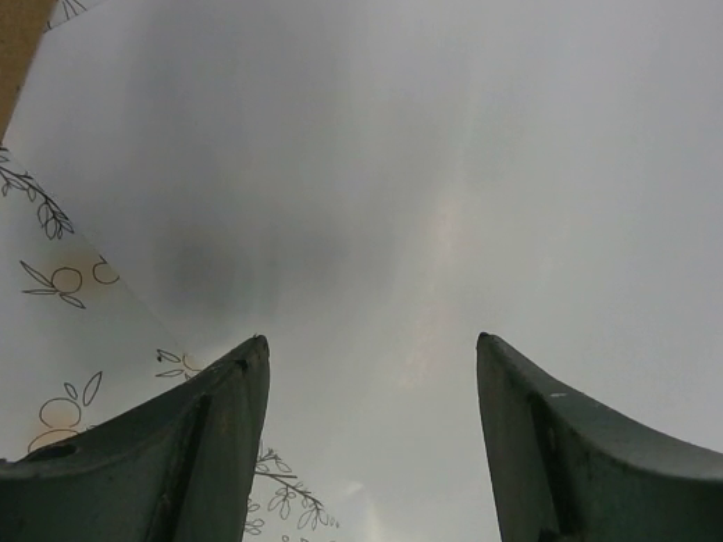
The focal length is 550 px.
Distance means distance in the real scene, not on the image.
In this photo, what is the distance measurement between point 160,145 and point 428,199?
82 millimetres

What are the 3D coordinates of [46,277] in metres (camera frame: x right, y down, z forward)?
(-0.076, 0.002, 0.133)

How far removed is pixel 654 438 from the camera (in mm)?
80

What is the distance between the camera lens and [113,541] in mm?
63

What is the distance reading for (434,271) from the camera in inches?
7.29

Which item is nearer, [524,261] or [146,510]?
[146,510]

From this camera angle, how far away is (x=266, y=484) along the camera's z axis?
0.584ft

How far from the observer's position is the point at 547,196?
0.20 metres

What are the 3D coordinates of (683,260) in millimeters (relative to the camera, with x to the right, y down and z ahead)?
(151, -5, 249)

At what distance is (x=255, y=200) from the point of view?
15.1cm

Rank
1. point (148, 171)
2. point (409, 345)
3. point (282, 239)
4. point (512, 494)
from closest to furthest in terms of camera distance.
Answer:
1. point (512, 494)
2. point (148, 171)
3. point (282, 239)
4. point (409, 345)

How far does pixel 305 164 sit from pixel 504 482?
97 mm

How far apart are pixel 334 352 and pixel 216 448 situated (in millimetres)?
77

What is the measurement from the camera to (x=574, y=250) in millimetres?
213

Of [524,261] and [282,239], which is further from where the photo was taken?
[524,261]

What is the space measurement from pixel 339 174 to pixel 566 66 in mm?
92

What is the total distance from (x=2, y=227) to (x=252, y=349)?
63 mm

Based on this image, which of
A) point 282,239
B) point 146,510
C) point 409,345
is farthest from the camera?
point 409,345

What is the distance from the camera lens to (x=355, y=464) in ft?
0.63

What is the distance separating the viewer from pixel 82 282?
137 mm

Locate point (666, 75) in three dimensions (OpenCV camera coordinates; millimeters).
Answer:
(120, -77, 210)

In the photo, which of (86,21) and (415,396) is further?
(415,396)

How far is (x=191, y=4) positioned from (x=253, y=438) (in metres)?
0.10
